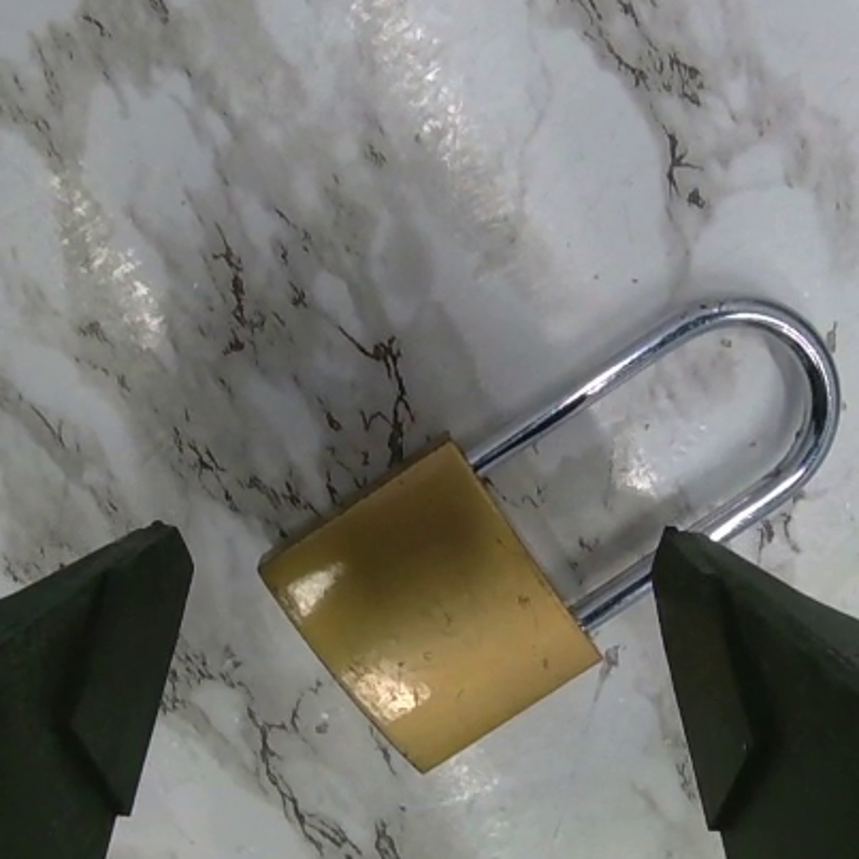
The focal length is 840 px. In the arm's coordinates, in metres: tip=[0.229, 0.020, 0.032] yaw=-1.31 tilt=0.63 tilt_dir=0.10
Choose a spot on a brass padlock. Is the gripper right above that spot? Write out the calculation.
Brass padlock: at (429, 638)
Spot straight below the gripper: (415, 532)
Offset right in the picture ≈ 0.002 m
Offset up in the picture ≈ -0.022 m
Picture right, in the arm's axes = (cos(yaw), sin(yaw)) = (cos(-1.31), sin(-1.31)) = (0.258, -0.966)
Picture up, in the arm's axes = (-sin(yaw), cos(yaw)) = (0.966, 0.258)
Move = offset right × picture right + offset up × picture up = 0.002 × (0.258, -0.966) + (-0.022) × (0.966, 0.258) = (-0.021, -0.008) m
Target = tip + move = (0.229, 0.020) + (-0.021, -0.008) = (0.208, 0.012) m
Distance to move = √((-0.021)² + (-0.008)²) = 0.022 m
Lined up (within 0.02 m)? 0.022 ≥ 0.02, so no
